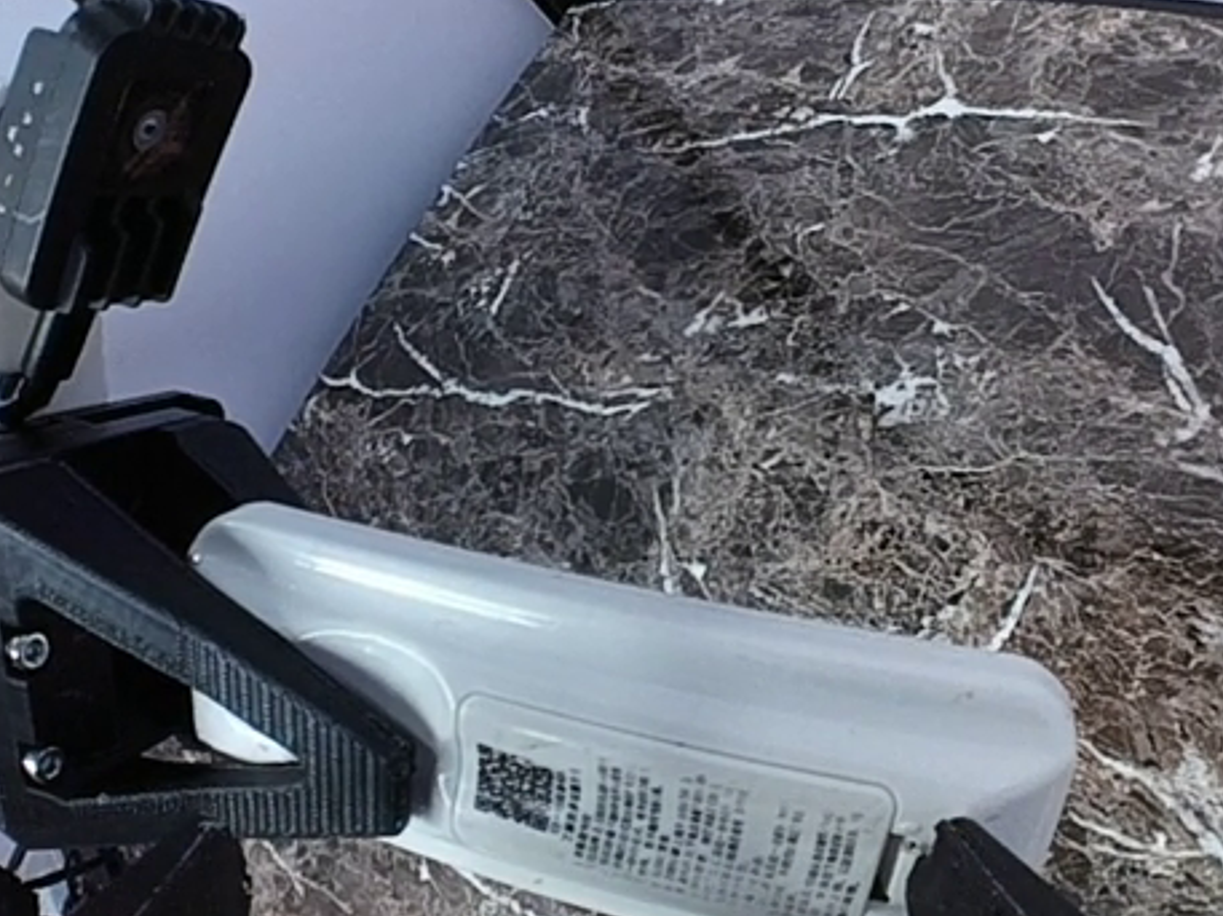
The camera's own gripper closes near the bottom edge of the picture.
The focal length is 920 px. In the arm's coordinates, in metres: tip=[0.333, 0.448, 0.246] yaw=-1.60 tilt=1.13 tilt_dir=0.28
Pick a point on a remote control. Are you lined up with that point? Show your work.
Remote control: pixel (686, 665)
Going straight down, the gripper lands at: (659, 887)
Offset right in the image ≈ 0.011 m
Offset up in the image ≈ 0.025 m
Image right, in the arm's axes = (cos(yaw), sin(yaw)) = (cos(-1.60), sin(-1.60)) = (-0.029, -1.000)
Image up, in the arm's axes = (-sin(yaw), cos(yaw)) = (1.000, -0.029)
Move = offset right × image right + offset up × image up = 0.011 × (-0.029, -1.000) + 0.025 × (1.000, -0.029) = (0.025, -0.012) m
Goal = tip + move = (0.333, 0.448) + (0.025, -0.012) = (0.358, 0.436) m
Length of the move = √(0.025² + (-0.012)²) = 0.028 m
Lined up (within 0.02 m)? 0.028 ≥ 0.02, so no
